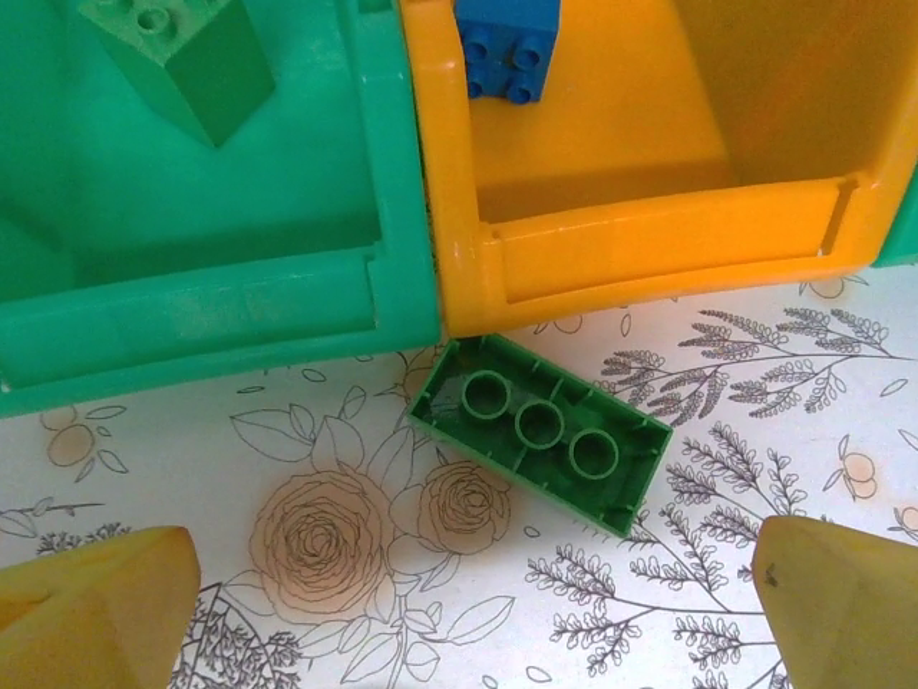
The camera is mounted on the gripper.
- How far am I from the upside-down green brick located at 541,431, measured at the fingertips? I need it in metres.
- The separation between the fingertips and the upside-down green brick located at 541,431 measures 0.064 metres.
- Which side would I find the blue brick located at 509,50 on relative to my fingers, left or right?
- The blue brick located at 509,50 lies to the gripper's right.
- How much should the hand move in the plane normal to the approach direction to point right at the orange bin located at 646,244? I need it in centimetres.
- The alignment correction needed for the orange bin located at 646,244 in the gripper's own frame is 4.4 centimetres right and 3.3 centimetres up.
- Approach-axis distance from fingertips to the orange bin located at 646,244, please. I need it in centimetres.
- The approach depth from the fingertips to the orange bin located at 646,244 is about 6.9 centimetres.
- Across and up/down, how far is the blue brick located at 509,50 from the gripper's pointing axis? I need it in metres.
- The alignment correction needed for the blue brick located at 509,50 in the gripper frame is 0.012 metres right and 0.079 metres up.
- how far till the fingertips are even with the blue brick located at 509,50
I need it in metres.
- Only counting the approach direction, the blue brick located at 509,50 is forward of the fingertip plane by 0.126 metres.
